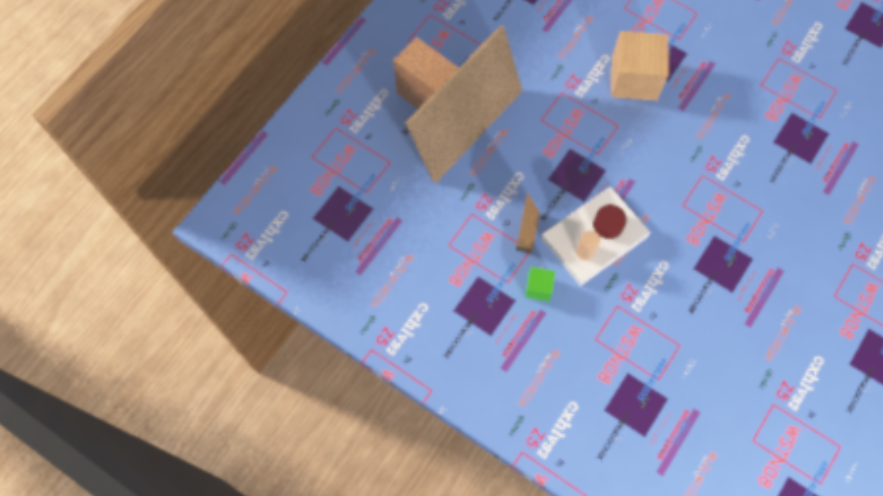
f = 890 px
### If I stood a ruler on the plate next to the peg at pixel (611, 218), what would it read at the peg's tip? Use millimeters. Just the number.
20

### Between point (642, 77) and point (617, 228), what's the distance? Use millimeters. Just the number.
198

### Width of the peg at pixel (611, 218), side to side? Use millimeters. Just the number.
37

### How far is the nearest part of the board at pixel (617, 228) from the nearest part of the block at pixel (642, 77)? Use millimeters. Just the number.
133

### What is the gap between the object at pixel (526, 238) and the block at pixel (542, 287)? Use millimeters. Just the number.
27

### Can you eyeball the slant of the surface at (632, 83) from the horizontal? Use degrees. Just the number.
89

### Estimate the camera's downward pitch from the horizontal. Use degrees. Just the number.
69

